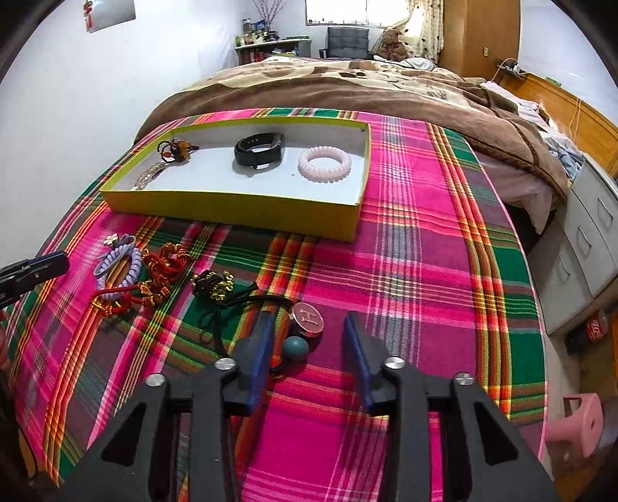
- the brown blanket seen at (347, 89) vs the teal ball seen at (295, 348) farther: the brown blanket
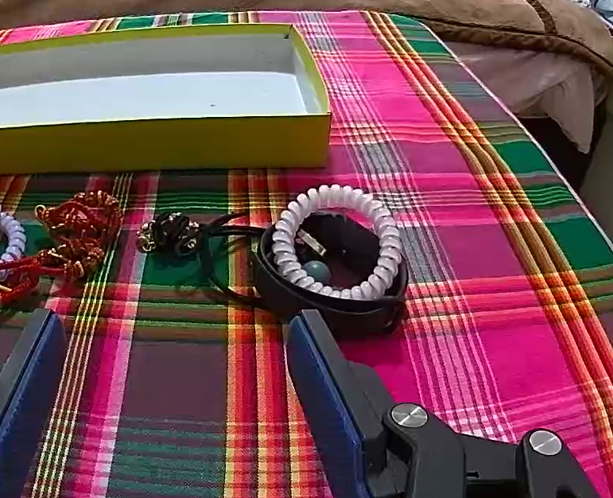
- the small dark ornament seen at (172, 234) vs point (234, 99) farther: point (234, 99)
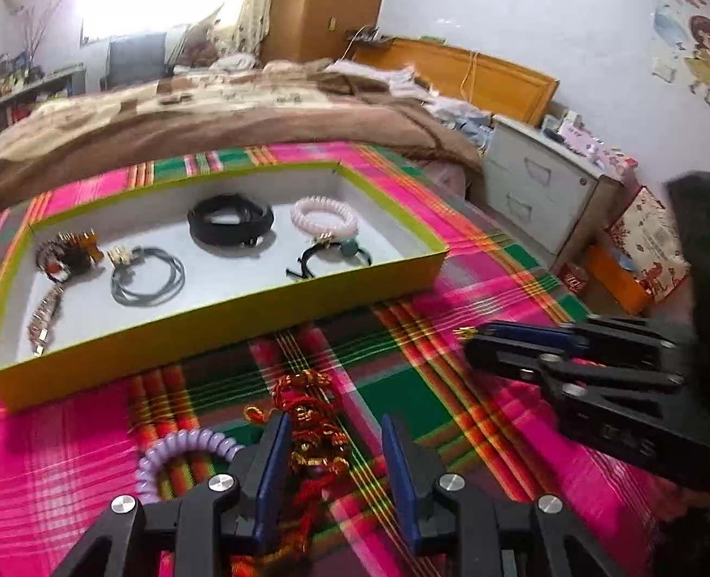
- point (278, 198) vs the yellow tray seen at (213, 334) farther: point (278, 198)
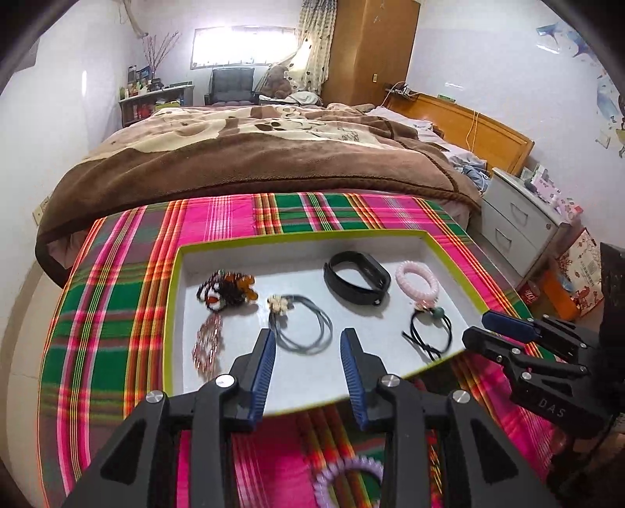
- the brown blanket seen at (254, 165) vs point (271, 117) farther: point (271, 117)
